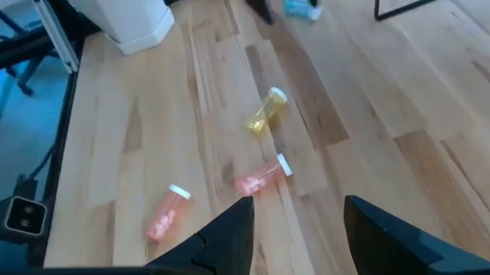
the yellow bottle at x=266, y=111 left-right relation to gripper:
left
lateral gap to the pink bottle at x=263, y=178 (metres):
0.027 left
axial distance tip to the pink bottle at x=263, y=178 (metres):
0.209
end effector to the yellow bottle at x=266, y=111 axial (metres):
0.277
